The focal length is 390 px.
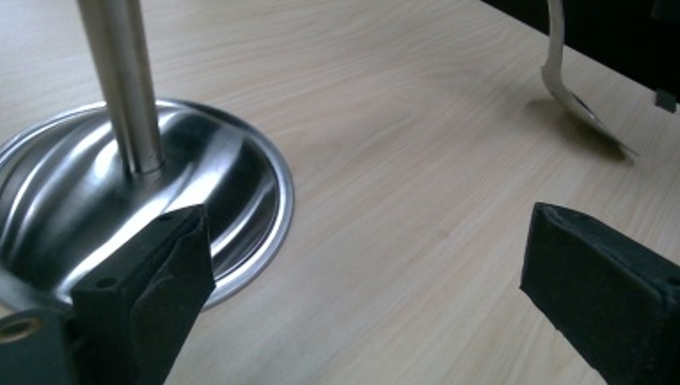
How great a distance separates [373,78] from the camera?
32.0 cm

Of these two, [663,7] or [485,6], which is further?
[485,6]

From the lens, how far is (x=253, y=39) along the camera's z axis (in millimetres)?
317

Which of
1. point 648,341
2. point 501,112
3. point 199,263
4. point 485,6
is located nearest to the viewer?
point 648,341

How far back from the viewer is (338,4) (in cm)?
40.5

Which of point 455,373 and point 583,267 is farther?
point 455,373

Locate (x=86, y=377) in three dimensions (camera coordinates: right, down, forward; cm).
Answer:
(-4.2, 3.1, 6.2)

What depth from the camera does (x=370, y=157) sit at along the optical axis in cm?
25.2

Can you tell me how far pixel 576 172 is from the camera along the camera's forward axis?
29.5 centimetres

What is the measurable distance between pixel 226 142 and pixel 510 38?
0.385m

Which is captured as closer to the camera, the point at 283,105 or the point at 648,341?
the point at 648,341

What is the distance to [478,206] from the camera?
0.244 m

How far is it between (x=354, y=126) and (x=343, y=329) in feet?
0.479

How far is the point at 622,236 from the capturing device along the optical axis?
76 mm

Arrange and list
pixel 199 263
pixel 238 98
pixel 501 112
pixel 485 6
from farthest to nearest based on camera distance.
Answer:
1. pixel 485 6
2. pixel 501 112
3. pixel 238 98
4. pixel 199 263

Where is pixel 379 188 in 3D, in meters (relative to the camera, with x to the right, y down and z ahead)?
(0.023, -0.002, 0.234)

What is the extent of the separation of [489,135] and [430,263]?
0.144 m

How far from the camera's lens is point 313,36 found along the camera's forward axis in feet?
1.131

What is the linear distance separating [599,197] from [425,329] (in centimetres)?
18.9

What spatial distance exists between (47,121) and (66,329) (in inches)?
7.70

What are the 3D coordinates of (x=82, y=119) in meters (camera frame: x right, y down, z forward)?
(-0.142, -0.040, 0.208)

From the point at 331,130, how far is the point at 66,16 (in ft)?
0.705

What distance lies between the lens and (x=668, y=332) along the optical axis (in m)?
0.060
